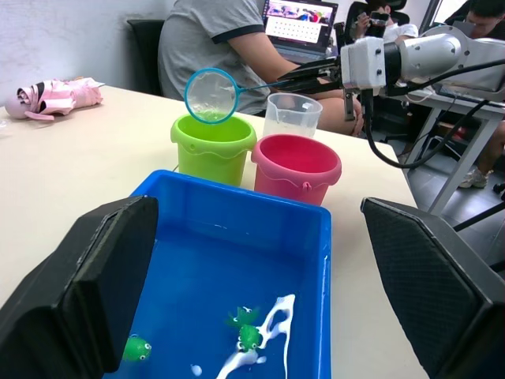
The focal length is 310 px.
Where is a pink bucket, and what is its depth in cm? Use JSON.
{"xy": [302, 165], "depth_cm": 46.6}
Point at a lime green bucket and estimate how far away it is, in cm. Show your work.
Pixel: (213, 150)
Opposite edges: (171, 135), (246, 154)
Size in the image = sqrt((246 - 171)^2 + (154 - 135)^2) = 77 px
True size ≈ 10.6 cm
Distance = focal length * true size / size in the image = 310 * 10.6 / 77 = 42.7 cm
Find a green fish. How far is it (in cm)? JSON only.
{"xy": [137, 349], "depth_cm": 23.0}
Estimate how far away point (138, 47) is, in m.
0.954
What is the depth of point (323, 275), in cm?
25.1
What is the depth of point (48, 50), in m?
0.685
